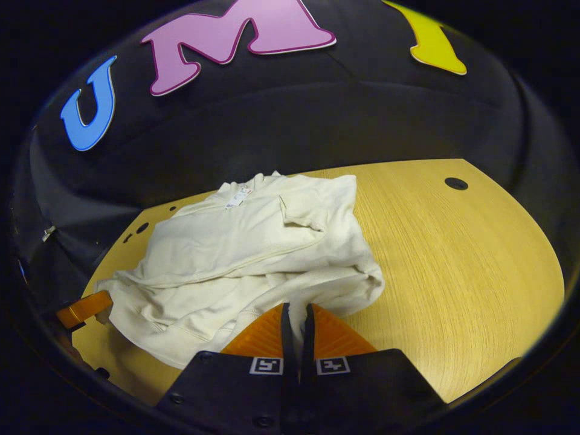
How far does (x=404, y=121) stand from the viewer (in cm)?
29.1

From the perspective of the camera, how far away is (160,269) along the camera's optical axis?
208 mm

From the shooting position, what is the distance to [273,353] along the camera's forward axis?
73mm

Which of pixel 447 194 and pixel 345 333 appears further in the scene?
pixel 447 194

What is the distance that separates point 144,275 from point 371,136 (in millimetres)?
468

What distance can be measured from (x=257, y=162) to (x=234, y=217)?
0.171 m

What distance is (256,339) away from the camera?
8.6 centimetres

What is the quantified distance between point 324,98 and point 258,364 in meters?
0.389

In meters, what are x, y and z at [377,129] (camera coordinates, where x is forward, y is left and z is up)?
(0.313, -0.168, 0.195)

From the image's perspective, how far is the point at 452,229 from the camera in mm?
173

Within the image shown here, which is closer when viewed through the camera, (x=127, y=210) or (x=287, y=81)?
(x=287, y=81)

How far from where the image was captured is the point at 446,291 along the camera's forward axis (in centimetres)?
12.1

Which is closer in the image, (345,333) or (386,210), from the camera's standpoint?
(345,333)

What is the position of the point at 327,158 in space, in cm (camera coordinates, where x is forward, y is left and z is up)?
(36.6, -7.4, 13.4)

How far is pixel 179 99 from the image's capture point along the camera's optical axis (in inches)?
10.56

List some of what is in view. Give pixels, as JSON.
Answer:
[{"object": "sweatshirt", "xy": [241, 254]}, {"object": "round table", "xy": [460, 272]}]

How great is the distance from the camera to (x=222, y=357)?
61 mm

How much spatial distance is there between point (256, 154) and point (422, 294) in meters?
0.372
